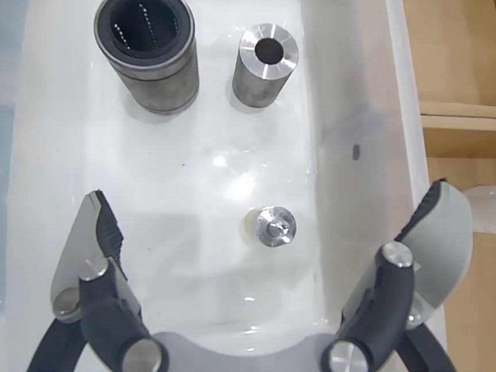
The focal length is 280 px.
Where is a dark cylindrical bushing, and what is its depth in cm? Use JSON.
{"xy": [143, 25], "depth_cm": 15.3}
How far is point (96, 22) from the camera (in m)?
0.135
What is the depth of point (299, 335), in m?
0.204
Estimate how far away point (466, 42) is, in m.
0.255
